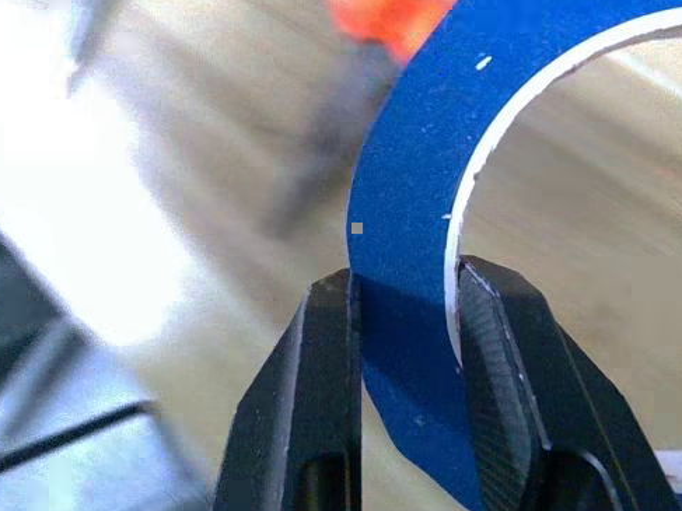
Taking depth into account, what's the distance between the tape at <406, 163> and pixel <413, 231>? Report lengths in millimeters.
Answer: The distance is about 12 millimeters.
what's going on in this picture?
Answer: a dark two-fingered gripper is holding the rim of a blue ring that looks like a roll of tape, above a blurry wood-look surface.
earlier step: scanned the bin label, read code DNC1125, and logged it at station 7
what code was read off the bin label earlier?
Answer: DNC1125
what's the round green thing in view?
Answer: it's actually blue, not green
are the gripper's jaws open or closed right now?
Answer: partly open, closed around something
